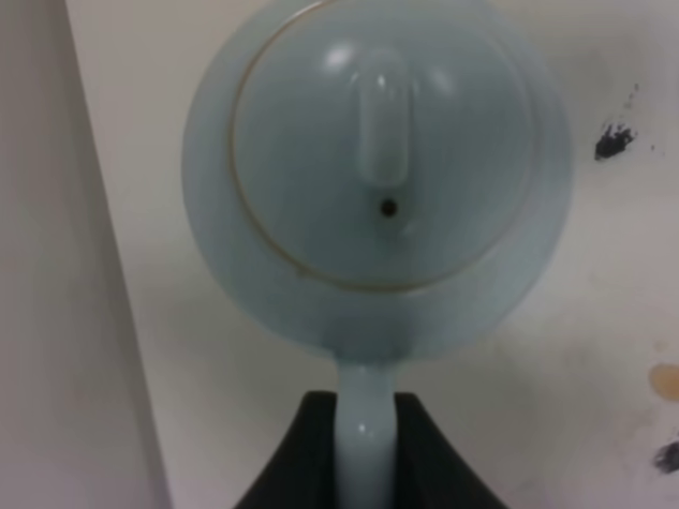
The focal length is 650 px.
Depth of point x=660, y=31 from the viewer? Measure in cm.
Roughly 16.3 centimeters.
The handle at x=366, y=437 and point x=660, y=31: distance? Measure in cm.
Just about 13.0 centimeters.
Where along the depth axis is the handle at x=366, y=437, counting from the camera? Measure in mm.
I'd say 97 millimeters.
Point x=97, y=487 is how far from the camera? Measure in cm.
Point x=97, y=487 sits about 29.6 centimeters away.
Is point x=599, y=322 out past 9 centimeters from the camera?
yes
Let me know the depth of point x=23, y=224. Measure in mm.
Close to 285 millimeters.
